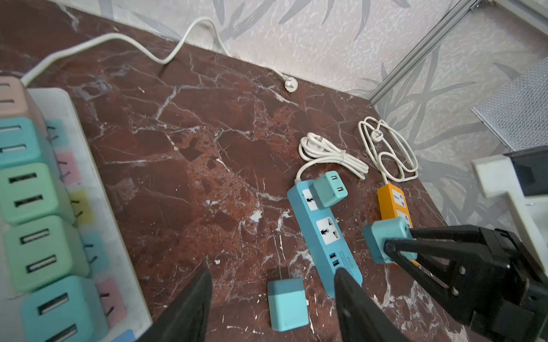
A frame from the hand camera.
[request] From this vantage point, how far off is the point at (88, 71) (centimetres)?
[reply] 27.9
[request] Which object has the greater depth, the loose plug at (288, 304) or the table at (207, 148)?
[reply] table
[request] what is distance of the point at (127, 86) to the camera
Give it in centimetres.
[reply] 29.6
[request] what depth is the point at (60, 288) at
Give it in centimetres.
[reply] 11.7
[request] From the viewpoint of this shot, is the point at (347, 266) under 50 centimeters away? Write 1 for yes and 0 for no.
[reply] 1
